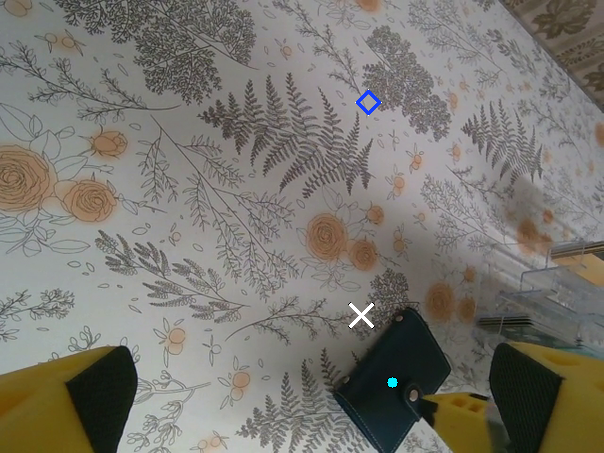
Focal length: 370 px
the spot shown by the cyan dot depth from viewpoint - 308mm
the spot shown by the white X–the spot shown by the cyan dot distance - 60mm
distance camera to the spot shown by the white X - 322mm
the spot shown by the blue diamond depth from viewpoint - 345mm
